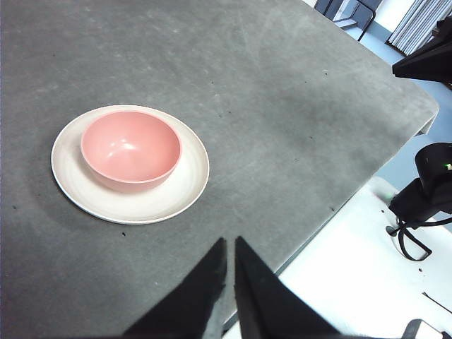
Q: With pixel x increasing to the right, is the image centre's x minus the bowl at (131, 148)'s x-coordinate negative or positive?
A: Positive.
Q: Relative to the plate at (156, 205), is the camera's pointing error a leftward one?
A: No.
